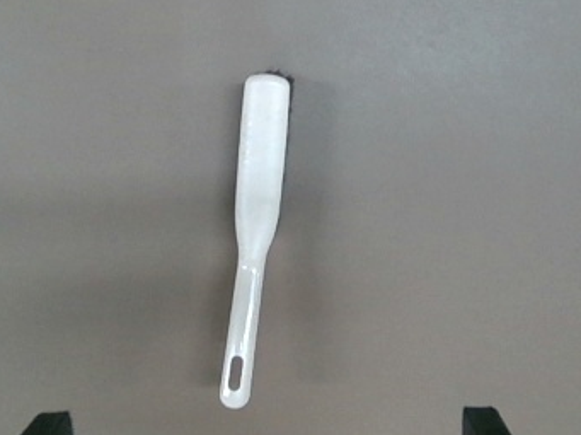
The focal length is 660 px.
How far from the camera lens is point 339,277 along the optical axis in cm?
61.5

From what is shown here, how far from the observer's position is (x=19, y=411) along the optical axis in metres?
0.655

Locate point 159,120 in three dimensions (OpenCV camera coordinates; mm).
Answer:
(-119, -89, 600)

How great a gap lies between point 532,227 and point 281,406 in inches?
11.37

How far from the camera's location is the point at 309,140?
59.6 centimetres

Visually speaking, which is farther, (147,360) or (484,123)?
(147,360)

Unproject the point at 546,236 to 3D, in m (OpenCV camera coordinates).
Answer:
(0.234, 0.017, 0.598)

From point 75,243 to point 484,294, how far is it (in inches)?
15.09

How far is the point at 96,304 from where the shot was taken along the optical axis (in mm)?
633

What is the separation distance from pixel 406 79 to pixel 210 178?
199mm

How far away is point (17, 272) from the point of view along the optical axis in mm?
631

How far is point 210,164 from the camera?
60.5 cm

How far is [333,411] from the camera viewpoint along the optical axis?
0.638m

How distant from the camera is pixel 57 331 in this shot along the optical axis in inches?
25.16

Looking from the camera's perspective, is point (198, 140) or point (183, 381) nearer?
point (198, 140)

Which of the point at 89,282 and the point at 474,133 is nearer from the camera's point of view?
the point at 474,133

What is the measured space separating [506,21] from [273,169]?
245mm

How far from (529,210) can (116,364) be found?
1.353 feet

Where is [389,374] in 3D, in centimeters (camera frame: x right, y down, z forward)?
(9.4, 14.7, 62.9)

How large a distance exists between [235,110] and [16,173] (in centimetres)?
21.3

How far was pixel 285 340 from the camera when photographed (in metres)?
0.629
